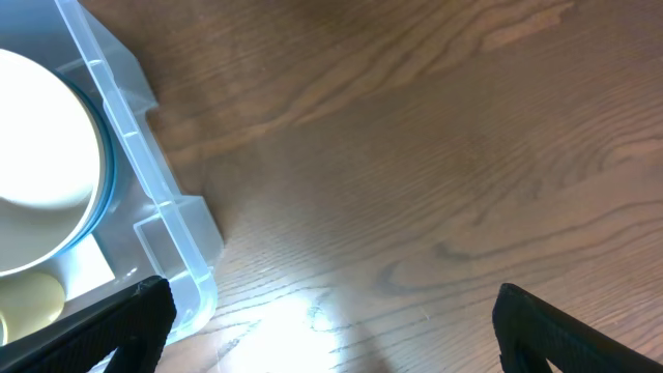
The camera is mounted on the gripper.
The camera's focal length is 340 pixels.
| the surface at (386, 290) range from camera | 37.1 centimeters |
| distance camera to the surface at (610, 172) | 38.3 centimeters |
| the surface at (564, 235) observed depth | 38.3 centimeters |
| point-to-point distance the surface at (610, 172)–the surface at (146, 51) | 52.7 centimeters |
